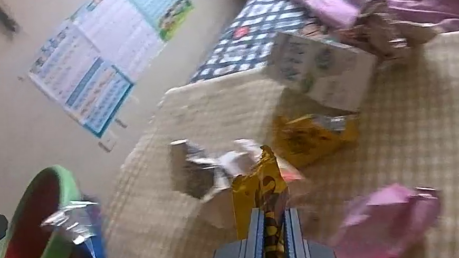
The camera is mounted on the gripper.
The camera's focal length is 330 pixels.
* **depth at the brown crumpled bag near <391, 31>:** 27.2 centimetres
* **pixel of the yellow packet:** <313, 134>
